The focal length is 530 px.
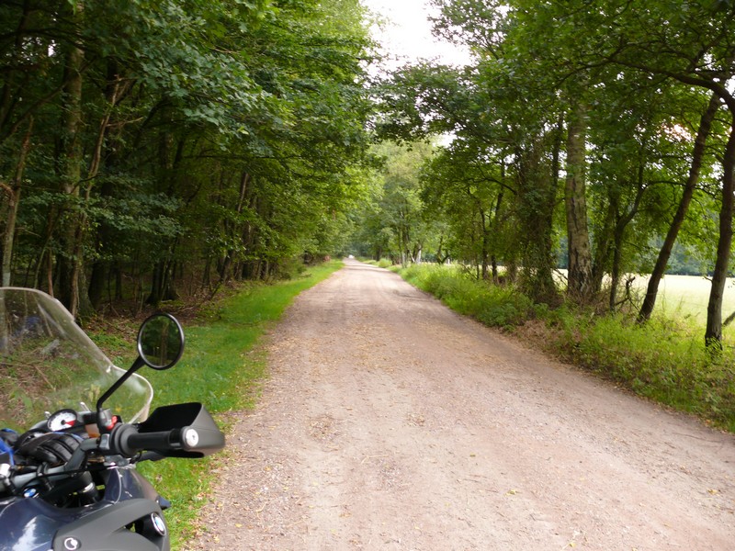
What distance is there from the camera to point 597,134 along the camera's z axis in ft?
39.3

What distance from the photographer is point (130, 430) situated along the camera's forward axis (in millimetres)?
1902

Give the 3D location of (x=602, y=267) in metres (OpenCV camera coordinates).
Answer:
(6.76, -0.23, 15.19)

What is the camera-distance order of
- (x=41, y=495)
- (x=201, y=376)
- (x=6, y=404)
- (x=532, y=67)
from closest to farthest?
(x=41, y=495) → (x=6, y=404) → (x=201, y=376) → (x=532, y=67)

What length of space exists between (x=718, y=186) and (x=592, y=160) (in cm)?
301

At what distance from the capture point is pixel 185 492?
457cm

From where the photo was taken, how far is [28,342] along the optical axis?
8.44ft

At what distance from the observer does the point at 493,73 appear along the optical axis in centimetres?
1124

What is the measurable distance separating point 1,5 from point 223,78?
3493 millimetres

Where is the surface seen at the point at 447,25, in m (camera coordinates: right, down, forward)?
(2.77, -8.64, 18.19)

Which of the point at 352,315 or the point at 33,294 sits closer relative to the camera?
the point at 33,294

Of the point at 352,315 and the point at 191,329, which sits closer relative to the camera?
the point at 191,329

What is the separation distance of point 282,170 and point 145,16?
913 cm

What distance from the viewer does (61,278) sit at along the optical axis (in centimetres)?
1209

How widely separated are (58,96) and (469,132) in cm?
1154

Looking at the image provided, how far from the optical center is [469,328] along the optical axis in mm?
15766

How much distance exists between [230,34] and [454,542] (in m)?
10.1

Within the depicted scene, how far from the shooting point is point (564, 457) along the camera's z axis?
580 cm

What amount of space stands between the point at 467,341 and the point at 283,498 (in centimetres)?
923

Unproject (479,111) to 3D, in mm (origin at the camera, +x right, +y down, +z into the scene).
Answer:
(3162, -4646, 14930)

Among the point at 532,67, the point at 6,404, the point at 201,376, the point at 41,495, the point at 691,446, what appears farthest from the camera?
the point at 532,67

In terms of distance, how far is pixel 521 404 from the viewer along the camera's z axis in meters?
7.83
